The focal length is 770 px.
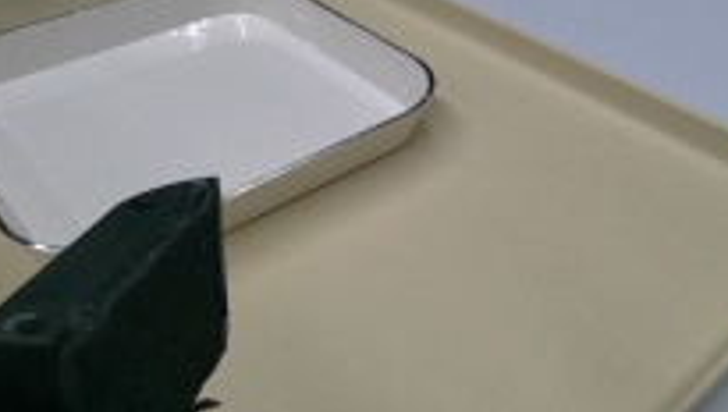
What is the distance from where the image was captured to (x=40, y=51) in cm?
33.8

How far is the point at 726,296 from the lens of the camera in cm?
21.7

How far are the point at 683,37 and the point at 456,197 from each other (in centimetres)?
16.4

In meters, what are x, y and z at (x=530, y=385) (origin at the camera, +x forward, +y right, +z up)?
(0.199, 0.044, -0.046)

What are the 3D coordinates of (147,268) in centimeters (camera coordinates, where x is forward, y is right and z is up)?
(7.9, -2.1, -0.6)

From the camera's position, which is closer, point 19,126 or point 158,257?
point 158,257

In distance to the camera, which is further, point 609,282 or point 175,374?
point 609,282

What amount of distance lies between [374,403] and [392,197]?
8.1cm

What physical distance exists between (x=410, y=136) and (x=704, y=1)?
0.195m

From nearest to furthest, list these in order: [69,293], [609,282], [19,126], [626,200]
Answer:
[69,293], [609,282], [626,200], [19,126]

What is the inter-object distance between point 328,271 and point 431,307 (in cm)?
3.4

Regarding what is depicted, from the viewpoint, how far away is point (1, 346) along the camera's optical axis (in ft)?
0.225

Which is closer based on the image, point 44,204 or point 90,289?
point 90,289

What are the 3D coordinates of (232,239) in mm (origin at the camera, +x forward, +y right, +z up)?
(251, -41, -10)

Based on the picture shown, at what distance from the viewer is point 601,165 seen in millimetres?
266

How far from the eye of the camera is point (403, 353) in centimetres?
21.1

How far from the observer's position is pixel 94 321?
0.234 ft

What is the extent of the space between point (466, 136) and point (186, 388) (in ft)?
0.684

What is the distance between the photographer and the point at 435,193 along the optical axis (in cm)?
26.1

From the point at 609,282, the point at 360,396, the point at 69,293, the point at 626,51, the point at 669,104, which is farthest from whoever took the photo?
the point at 626,51

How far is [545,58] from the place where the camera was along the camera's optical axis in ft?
1.018

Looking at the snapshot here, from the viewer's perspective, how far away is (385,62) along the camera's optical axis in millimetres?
315

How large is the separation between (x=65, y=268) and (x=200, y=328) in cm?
1.9
